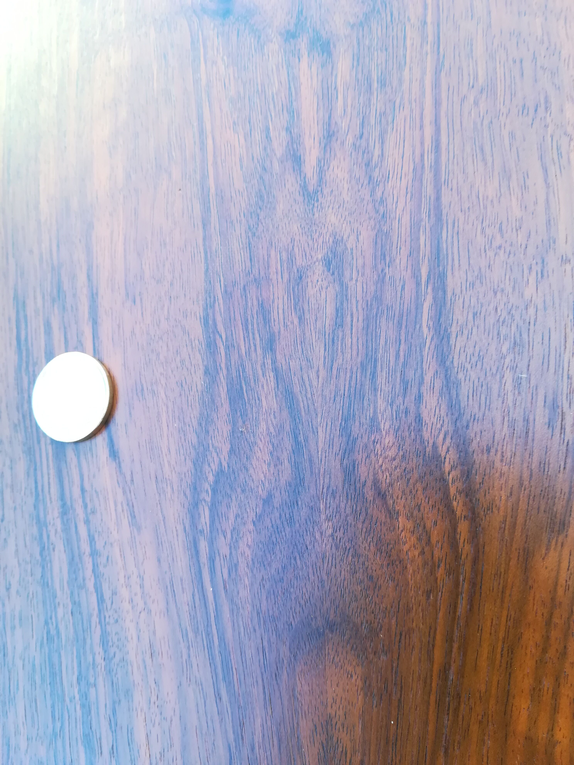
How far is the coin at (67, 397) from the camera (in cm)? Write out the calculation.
Edges: (72, 352), (72, 442)
Real size ≈ 2.4 cm
Apparent size = 442 − 352 = 90 px
Focal length ≈ 570 px
Depth = focal length × real size ÷ apparent size = 570 × 2.4 ÷ 90 = 15.2 cm
